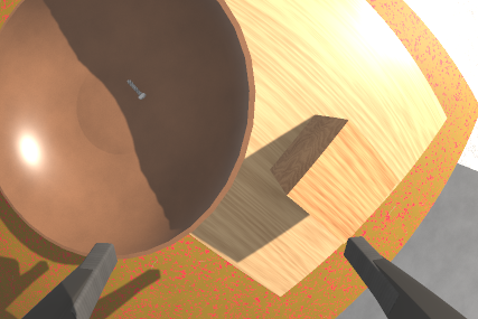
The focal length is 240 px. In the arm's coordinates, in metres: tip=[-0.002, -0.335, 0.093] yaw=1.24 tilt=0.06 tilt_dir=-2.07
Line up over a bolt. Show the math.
Bolt: at (136, 88)
Where the gripper would land: (230, 181)
Offset right in the picture ≈ -0.070 m
Offset up in the picture ≈ 0.074 m
Picture right, in the arm's axes = (cos(yaw), sin(yaw)) = (cos(1.24), sin(1.24)) = (0.325, 0.946)
Picture up, in the arm's axes = (-sin(yaw), cos(yaw)) = (-0.946, 0.325)
Move = offset right * picture right + offset up * picture up = -0.070 * (0.325, 0.946) + 0.074 * (-0.946, 0.325) = (-0.093, -0.042) m
Goal = tip + move = (-0.002, -0.335) + (-0.093, -0.042) = (-0.095, -0.377) m
Length of the move = sqrt((-0.093)^2 + (-0.042)^2) = 0.102 m
Already lined up (within 0.02 m)? 0.102 >= 0.02, so no
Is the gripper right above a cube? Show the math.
Cube: at (334, 175)
Where the gripper would land: (230, 181)
Offset right in the picture ≈ 0.059 m
Offset up in the picture ≈ 0.023 m
Picture right, in the arm's axes = (cos(yaw), sin(yaw)) = (cos(1.24), sin(1.24)) = (0.325, 0.946)
Picture up, in the arm's axes = (-sin(yaw), cos(yaw)) = (-0.946, 0.325)
Move = offset right * picture right + offset up * picture up = 0.059 * (0.325, 0.946) + 0.023 * (-0.946, 0.325) = (-0.003, 0.063) m
Goal = tip + move = (-0.002, -0.335) + (-0.003, 0.063) = (-0.005, -0.272) m
Length of the move = sqrt((-0.003)^2 + 0.063^2) = 0.063 m
Lined up (within 0.02 m)? 0.063 >= 0.02, so no
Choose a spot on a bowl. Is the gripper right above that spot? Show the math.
Bowl: at (96, 124)
Where the gripper would land: (230, 181)
Offset right in the picture ≈ -0.107 m
Offset up in the picture ≈ 0.050 m
Picture right, in the arm's axes = (cos(yaw), sin(yaw)) = (cos(1.24), sin(1.24)) = (0.325, 0.946)
Picture up, in the arm's axes = (-sin(yaw), cos(yaw)) = (-0.946, 0.325)
Move = offset right * picture right + offset up * picture up = -0.107 * (0.325, 0.946) + 0.050 * (-0.946, 0.325) = (-0.082, -0.085) m
Goal = tip + move = (-0.002, -0.335) + (-0.082, -0.085) = (-0.084, -0.420) m
Length of the move = sqrt((-0.082)^2 + (-0.085)^2) = 0.118 m
Lined up (within 0.02 m)? 0.118 >= 0.02, so no
